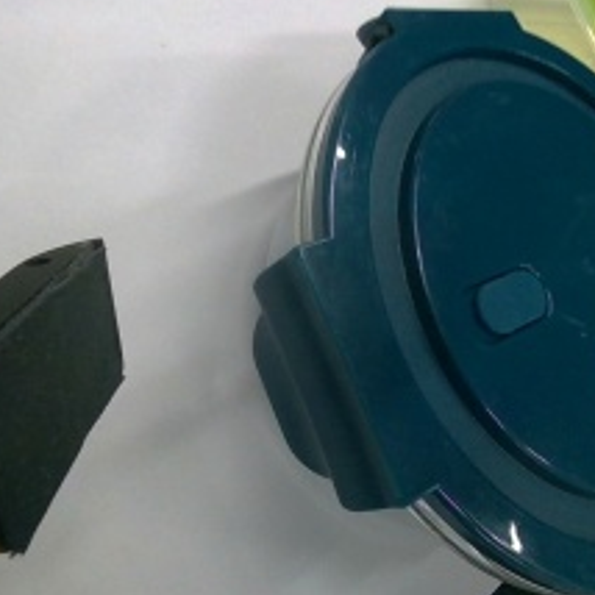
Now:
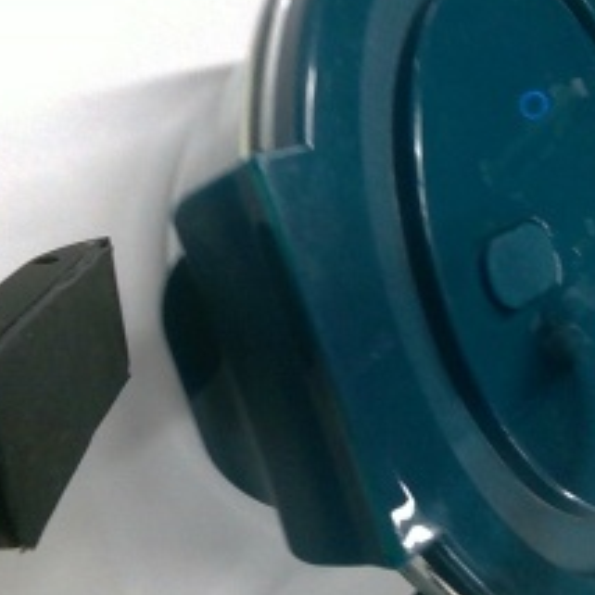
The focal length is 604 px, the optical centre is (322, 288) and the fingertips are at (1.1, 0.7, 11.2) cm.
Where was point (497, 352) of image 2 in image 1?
[490, 366]
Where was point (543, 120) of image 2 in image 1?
[536, 191]
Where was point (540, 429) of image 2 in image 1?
[534, 422]
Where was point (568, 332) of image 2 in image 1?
[563, 350]
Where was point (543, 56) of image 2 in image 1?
[533, 143]
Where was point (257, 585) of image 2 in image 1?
[348, 568]
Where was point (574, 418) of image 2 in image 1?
[569, 416]
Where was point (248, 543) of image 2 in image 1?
[341, 535]
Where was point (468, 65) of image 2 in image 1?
[461, 159]
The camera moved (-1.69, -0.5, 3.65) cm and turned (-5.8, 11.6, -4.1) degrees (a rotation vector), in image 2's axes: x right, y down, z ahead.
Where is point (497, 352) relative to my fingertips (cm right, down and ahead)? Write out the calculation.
Match in image 1: (490, 366)
Lens distortion: small
Corrected for the turn = (490, 366) rotated by (5.8, -11.6, 4.1) degrees = (359, 310)
Parallax in x = 359 − 497 = -138 px
Pixels from centre = 359 − 322 = 37 px
Depth = (focal length × move right − pixels from centre × move ahead) ÷ parallax = (604 × (-1.69) − 37 × 3.65) ÷ (-138) = (-1020.76 − 135.05) ÷ (-138) = -1155.81 ÷ (-138) = 8.4 cm
Right of the camera = (x − centre x) × depth ÷ focal length = (497 − 322) × 8.4 ÷ 604 = 2.4 cm
Down from the camera = (y − centre y) × depth ÷ focal length = (352 − 288) × 8.4 ÷ 604 = 0.9 cm
Offset = (right, down, depth) − fingertips = (2.4, 0.9, 8.4) − (1.1, 0.7, 11.2) = (1.3, 0.2, -2.8) cm
If I closed now, would that point be between the fingertips? maybe
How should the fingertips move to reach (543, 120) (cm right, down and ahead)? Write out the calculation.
Match in image 1: (536, 191)
Lens distortion: small
Corrected for the turn = (536, 191) rotated by (5.8, -11.6, 4.1) degrees = (417, 144)
Parallax in x = 417 − 543 = -126 px
Pixels from centre = 417 − 322 = 95 px
Depth = (focal length × move right − pixels from centre × move ahead) ÷ parallax = (604 × (-1.69) − 95 × 3.65) ÷ (-126) = (-1020.76 − 346.75) ÷ (-126) = -1367.51 ÷ (-126) = 10.9 cm
Right of the camera = (x − centre x) × depth ÷ focal length = (543 − 322) × 10.9 ÷ 604 = 4.0 cm
Down from the camera = (y − centre y) × depth ÷ focal length = (120 − 288) × 10.9 ÷ 604 = -3.0 cm
Offset = (right, down, depth) − fingertips = (4.0, -3.0, 10.9) − (1.1, 0.7, 11.2) = (2.9, -3.7, -0.3) cm
If I closed now, would that point be between the fingertips? no
